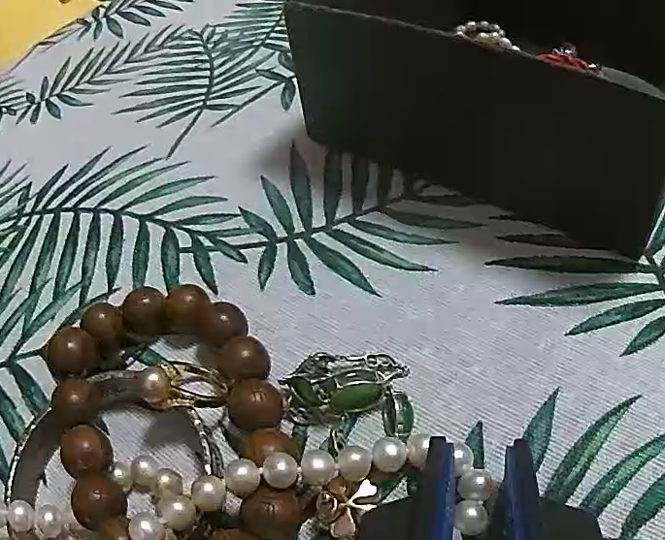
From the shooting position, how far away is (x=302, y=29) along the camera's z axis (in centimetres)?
18.3

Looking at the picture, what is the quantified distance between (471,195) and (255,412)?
9.8 centimetres

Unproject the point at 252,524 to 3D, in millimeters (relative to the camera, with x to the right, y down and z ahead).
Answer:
(-19, 52, 118)

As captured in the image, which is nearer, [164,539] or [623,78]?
[164,539]

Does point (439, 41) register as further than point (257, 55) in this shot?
No

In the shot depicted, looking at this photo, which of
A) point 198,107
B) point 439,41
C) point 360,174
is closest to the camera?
point 439,41

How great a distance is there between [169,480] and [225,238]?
0.085m

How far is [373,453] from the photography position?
130 mm

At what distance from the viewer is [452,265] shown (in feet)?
0.560

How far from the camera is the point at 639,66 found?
22.4 centimetres

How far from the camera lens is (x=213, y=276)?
0.184 m

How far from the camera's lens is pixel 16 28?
0.543 metres

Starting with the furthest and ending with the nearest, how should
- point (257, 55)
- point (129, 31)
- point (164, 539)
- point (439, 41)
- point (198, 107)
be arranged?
point (129, 31)
point (257, 55)
point (198, 107)
point (439, 41)
point (164, 539)

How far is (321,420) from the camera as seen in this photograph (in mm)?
144

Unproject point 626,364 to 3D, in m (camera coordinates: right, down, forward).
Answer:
(0.075, 0.024, 0.139)

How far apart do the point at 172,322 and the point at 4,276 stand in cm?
9.1

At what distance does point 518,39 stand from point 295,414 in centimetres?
20.4

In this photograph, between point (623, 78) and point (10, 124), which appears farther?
point (10, 124)

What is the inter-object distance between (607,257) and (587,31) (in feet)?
0.420

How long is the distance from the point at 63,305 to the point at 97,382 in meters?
0.052

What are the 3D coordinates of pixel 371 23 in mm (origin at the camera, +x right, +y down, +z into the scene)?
(8, -71, 163)

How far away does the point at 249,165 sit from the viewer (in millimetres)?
219

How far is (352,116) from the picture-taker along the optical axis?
7.74 inches
